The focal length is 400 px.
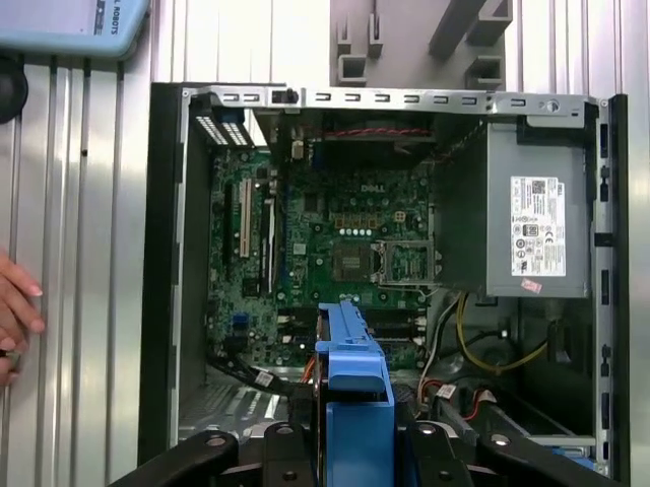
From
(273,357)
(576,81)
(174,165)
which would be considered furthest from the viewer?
(576,81)

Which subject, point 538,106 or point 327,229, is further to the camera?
point 327,229

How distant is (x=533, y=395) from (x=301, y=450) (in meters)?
0.397

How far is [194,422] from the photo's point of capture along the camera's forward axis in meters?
0.328

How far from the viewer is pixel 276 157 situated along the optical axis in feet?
1.494

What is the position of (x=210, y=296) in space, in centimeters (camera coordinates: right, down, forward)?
(-12.6, 5.3, 44.9)

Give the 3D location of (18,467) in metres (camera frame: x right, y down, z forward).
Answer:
(-0.351, 0.251, 0.459)

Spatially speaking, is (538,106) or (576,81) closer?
(538,106)

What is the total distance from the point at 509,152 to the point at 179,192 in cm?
25.7

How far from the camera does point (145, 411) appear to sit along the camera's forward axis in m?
0.289

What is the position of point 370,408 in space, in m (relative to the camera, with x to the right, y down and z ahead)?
(0.015, 0.049, 0.124)

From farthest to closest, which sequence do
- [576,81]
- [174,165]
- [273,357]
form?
1. [576,81]
2. [273,357]
3. [174,165]

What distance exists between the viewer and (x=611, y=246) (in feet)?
0.989

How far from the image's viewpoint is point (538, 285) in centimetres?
31.0

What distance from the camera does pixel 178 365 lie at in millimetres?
297

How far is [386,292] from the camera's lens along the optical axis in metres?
0.452

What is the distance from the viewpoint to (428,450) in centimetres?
10.1

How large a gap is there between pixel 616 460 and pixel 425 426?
0.919 ft

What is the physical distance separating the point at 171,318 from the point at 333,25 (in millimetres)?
381

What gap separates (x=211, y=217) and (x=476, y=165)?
0.282 metres

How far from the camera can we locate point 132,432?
463mm

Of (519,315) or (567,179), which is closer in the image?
(567,179)

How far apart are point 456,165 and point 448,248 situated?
0.267 ft
